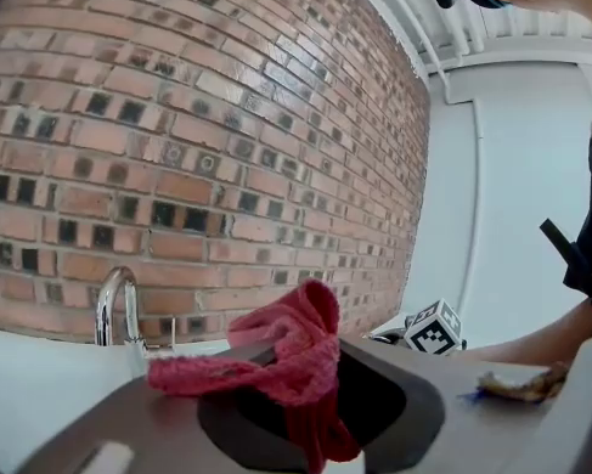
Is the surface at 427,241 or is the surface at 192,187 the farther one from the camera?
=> the surface at 427,241
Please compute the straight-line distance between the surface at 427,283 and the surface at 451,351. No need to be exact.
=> approx. 1056 millimetres
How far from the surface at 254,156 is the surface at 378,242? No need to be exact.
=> approx. 662 millimetres
